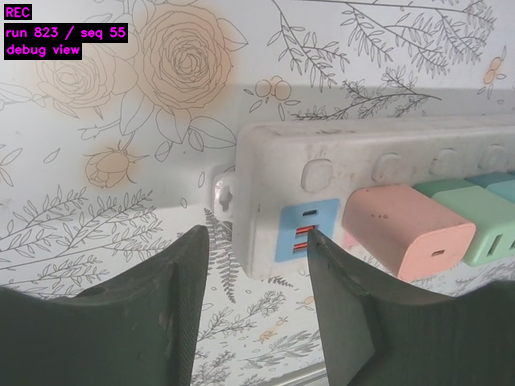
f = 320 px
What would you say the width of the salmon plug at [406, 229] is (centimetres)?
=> around 5.9 cm
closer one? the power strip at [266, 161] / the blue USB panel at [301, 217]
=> the power strip
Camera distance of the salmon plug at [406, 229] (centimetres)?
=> around 13.5 cm
